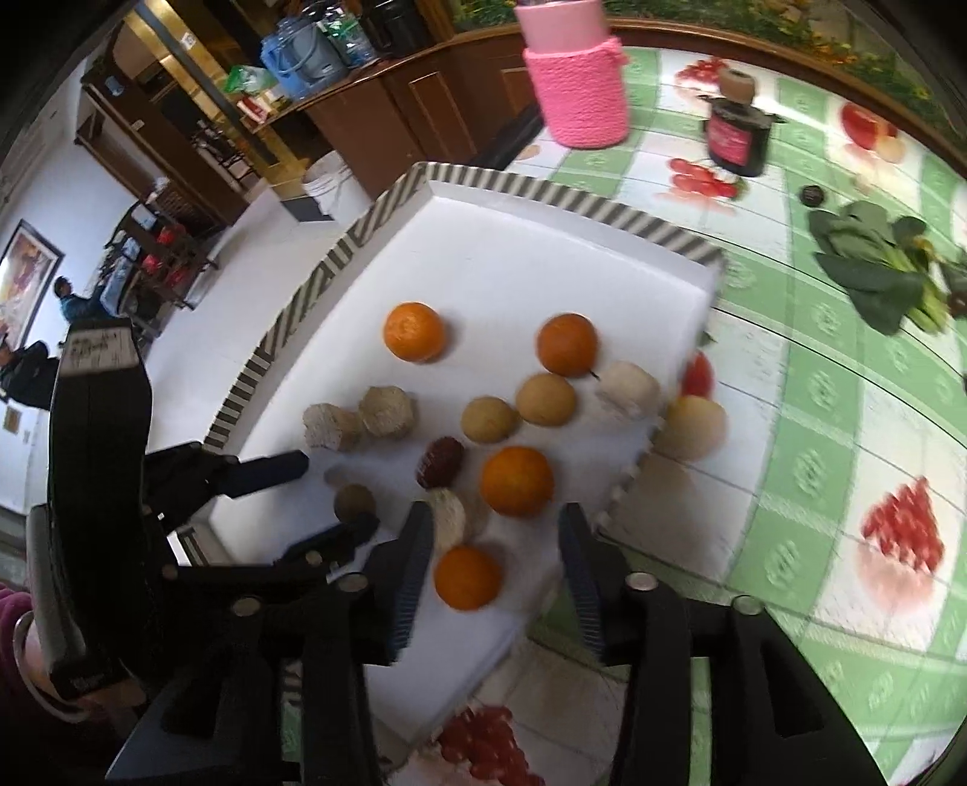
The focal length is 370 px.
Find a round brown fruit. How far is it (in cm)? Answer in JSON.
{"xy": [565, 339], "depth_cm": 16.5}
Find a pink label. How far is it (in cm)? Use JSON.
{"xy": [730, 142], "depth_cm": 18.5}
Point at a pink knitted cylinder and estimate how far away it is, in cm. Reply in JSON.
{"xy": [589, 102], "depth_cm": 20.9}
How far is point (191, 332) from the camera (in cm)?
190.7
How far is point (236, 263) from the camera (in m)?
1.991
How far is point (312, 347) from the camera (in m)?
0.236
